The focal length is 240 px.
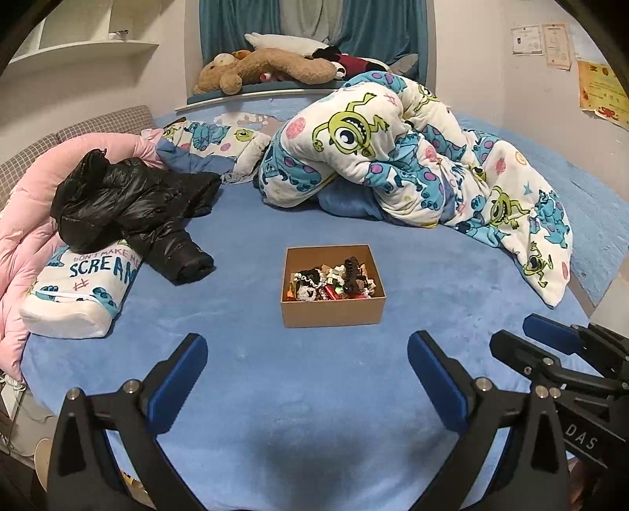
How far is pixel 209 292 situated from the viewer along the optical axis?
56.4 centimetres

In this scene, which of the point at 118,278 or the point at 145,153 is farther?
the point at 145,153

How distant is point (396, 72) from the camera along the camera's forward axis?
1136 millimetres

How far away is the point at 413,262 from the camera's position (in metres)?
0.632

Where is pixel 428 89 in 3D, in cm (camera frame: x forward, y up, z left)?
(101.7, 102.7, -70.8)

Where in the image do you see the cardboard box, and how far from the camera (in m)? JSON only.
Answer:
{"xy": [332, 310], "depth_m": 0.452}

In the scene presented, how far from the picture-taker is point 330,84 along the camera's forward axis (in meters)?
1.025

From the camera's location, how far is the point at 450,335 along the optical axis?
43.0cm

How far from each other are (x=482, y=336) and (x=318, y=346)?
1.202ft

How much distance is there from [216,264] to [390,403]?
1.826ft

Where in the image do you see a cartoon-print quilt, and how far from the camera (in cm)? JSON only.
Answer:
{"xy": [413, 157], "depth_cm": 72.8}

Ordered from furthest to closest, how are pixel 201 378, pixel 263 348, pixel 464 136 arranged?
pixel 464 136, pixel 263 348, pixel 201 378

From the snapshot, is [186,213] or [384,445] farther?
[186,213]

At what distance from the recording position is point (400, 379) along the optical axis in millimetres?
373

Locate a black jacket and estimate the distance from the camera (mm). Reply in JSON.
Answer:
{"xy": [130, 208], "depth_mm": 551}

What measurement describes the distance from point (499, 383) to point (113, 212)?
1028 mm

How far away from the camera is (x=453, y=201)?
0.725 meters

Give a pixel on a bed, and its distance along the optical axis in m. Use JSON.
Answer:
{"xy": [314, 393], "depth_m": 0.366}

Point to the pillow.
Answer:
(74,298)

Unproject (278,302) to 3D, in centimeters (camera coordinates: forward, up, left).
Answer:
(54.1, -8.8, 6.6)

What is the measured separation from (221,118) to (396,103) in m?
1.069

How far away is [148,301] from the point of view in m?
0.531
